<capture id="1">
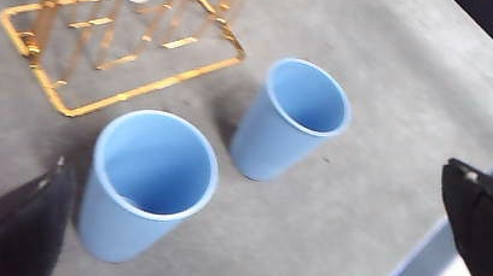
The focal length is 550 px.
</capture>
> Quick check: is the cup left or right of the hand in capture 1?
left
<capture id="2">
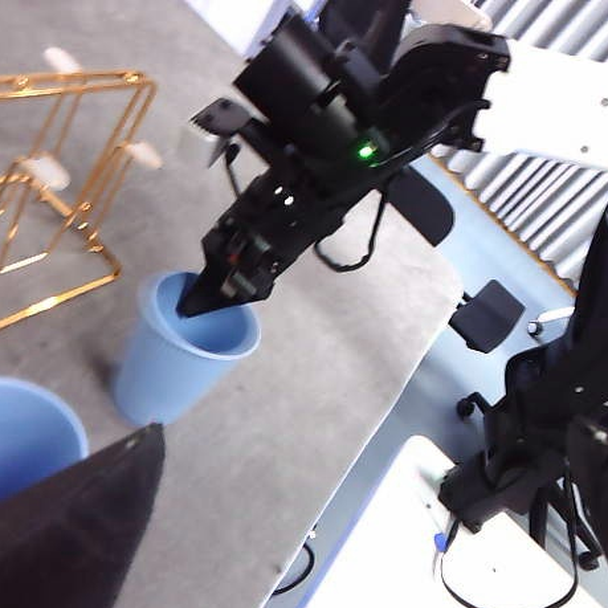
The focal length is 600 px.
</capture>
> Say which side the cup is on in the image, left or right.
left
